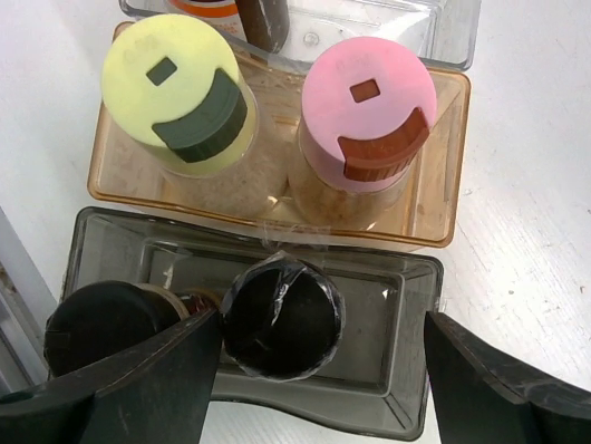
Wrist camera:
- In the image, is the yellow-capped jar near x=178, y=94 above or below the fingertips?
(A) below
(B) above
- B
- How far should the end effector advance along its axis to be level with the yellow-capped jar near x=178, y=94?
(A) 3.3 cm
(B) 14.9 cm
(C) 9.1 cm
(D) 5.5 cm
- D
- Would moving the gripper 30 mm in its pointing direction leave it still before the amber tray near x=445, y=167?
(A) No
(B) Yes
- B
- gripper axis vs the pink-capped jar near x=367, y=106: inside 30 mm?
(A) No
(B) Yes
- A
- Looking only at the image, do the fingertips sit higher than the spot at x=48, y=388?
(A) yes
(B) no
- A
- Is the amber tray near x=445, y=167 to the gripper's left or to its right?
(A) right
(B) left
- A
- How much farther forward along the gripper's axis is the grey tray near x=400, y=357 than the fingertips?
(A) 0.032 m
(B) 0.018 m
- A
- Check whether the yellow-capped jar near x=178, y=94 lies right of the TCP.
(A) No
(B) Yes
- A
